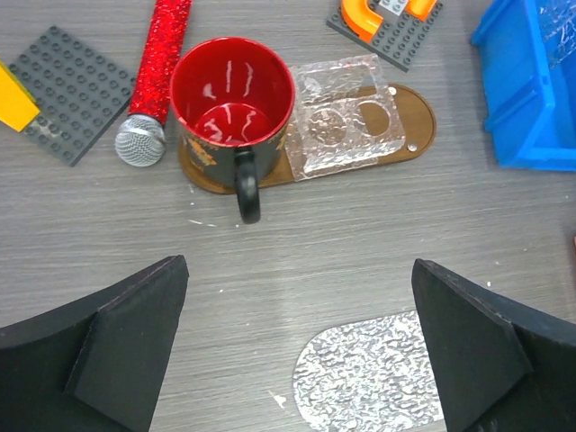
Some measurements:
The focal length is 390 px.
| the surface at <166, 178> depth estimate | 17.4 inches |
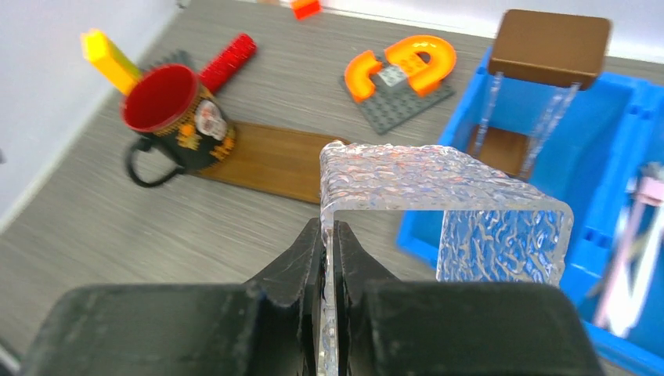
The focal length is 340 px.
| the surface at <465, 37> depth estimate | 21.1 inches |
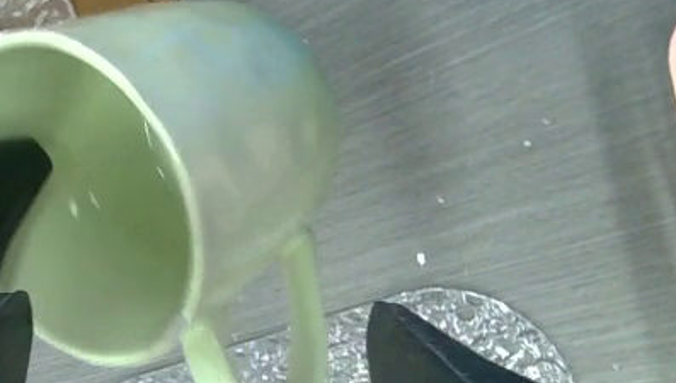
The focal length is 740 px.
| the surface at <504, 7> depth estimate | 13.3 inches |
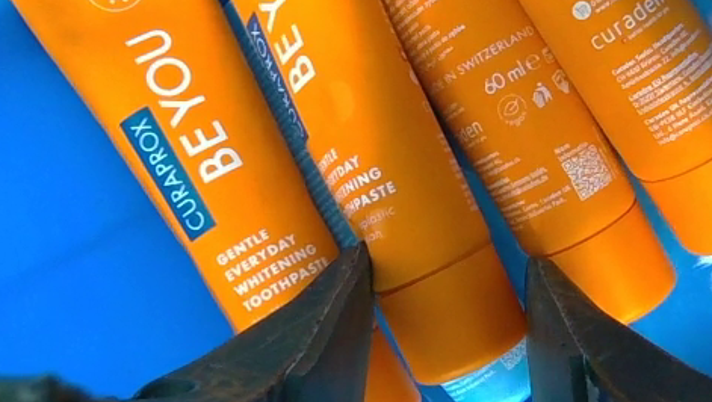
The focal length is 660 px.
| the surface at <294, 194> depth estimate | 6.2 inches |
